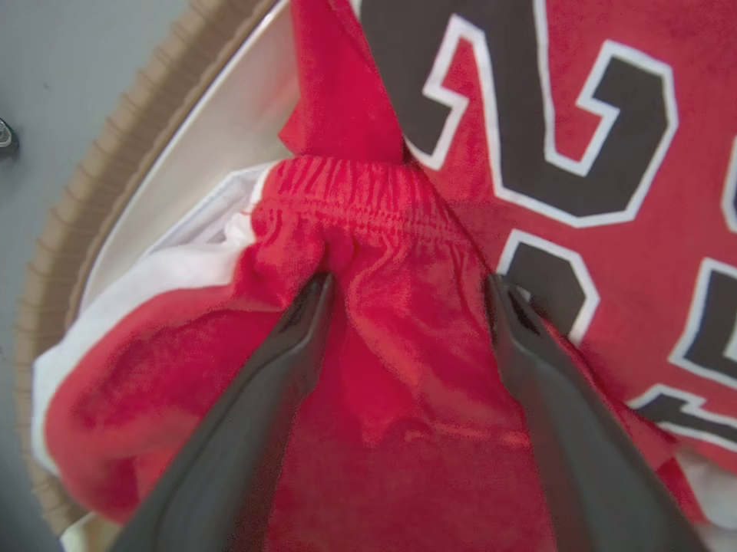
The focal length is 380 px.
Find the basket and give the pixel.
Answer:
(80, 191)

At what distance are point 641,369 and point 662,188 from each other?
0.157 ft

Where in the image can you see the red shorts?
[383, 367]

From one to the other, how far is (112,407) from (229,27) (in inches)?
3.58

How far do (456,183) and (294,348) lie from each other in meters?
0.056

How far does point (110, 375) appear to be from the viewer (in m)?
0.087

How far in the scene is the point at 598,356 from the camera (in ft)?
0.315

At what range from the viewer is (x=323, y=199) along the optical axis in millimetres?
96

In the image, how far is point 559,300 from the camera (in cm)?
9.8

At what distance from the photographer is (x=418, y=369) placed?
10.0 cm

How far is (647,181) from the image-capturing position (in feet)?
0.260

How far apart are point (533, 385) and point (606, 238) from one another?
4.3 centimetres

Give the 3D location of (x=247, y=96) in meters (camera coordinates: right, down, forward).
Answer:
(-0.032, -0.048, 0.100)

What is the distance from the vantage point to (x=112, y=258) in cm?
10.4

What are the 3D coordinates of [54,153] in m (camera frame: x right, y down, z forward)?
(-0.248, -0.097, 0.302)

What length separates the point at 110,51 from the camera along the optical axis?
28.2cm
